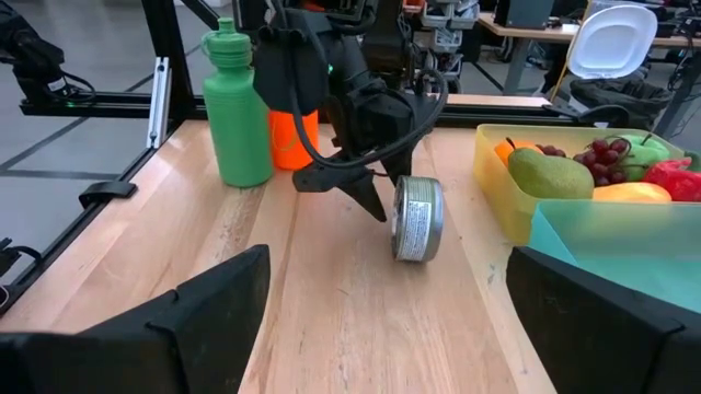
Ignoring sideways offset, the can at pixel (417, 212) is ahead of the fingertips along the approach axis by 20 centimetres.
Relative to the gripper, the can at pixel (417, 212) is on the right.
